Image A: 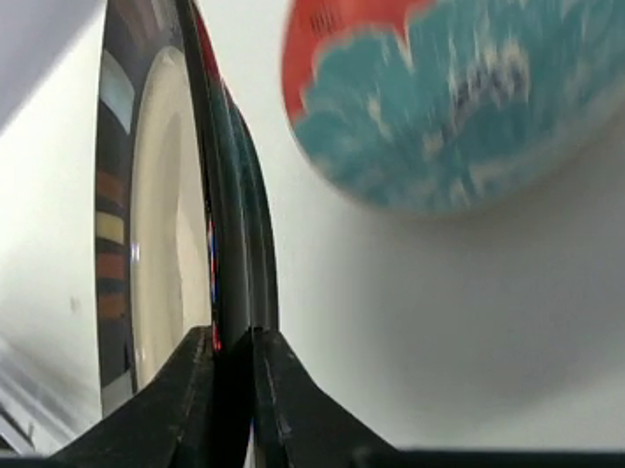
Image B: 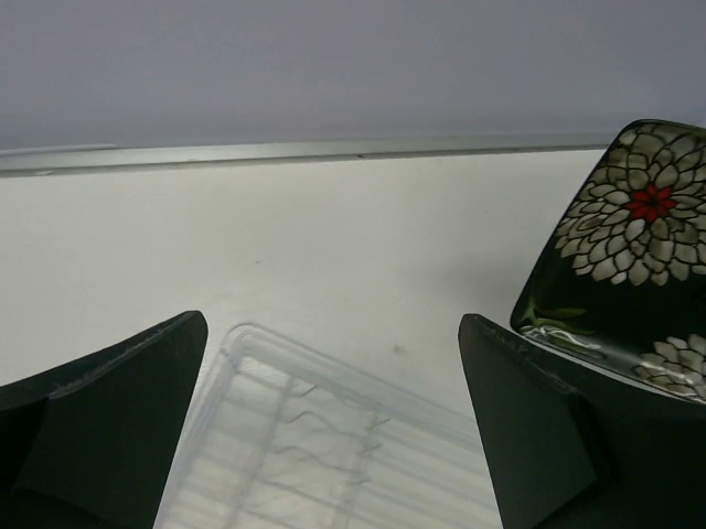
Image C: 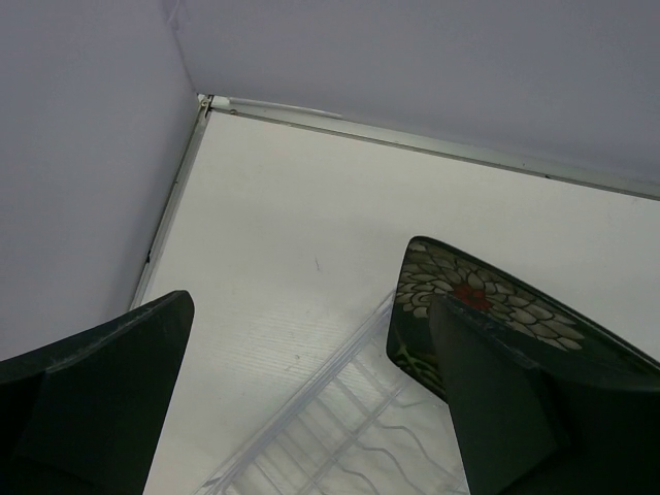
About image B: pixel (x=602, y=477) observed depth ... 67 millimeters
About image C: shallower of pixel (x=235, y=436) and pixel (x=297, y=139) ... Pixel (x=235, y=436)
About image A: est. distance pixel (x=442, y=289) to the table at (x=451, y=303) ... 9 millimeters
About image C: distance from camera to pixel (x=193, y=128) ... 571 millimeters
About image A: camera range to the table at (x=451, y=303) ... 341 millimeters
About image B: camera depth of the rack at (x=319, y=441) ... 473 millimeters
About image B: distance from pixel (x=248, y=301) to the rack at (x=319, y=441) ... 177 millimeters
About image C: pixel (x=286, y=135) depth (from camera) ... 560 millimeters
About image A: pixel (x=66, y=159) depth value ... 630 millimeters
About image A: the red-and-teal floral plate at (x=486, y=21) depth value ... 344 millimeters
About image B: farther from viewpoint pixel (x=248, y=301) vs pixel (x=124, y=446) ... Pixel (x=248, y=301)
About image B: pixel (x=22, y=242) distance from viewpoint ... 461 millimeters
